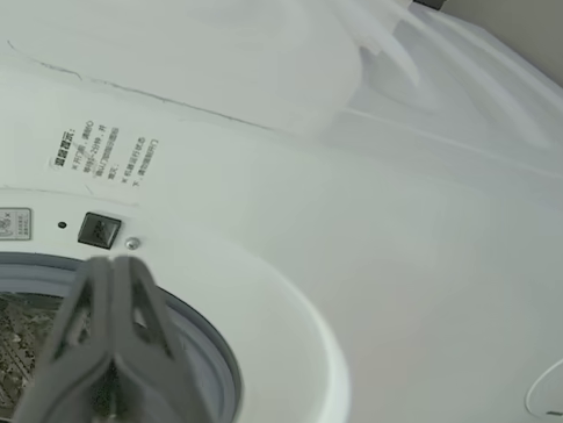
- how far away is the spot at (150,61) from the camera in this shot
- Around 0.298 meters
- Quick one: the spot at (247,65) nearer the lens than the spot at (482,71)? Answer yes or no.
- Yes
- Could you work out the distance between the spot at (156,237) and the spot at (401,192)?
- Around 0.137 meters
- How far apart are the spot at (482,71) and the spot at (201,221) in real space, point to point?
- Around 0.407 meters
- Seen from the camera, which is farther off, the spot at (401,192) or the spot at (418,91)?
- The spot at (418,91)
- From this vantage point, how far off is the spot at (201,221)?
- Around 0.319 meters
- What is the distance between the camera and the spot at (156,237)?
- Around 0.343 meters
- how far is it the spot at (418,91) to the spot at (247,65)
- Around 0.164 meters
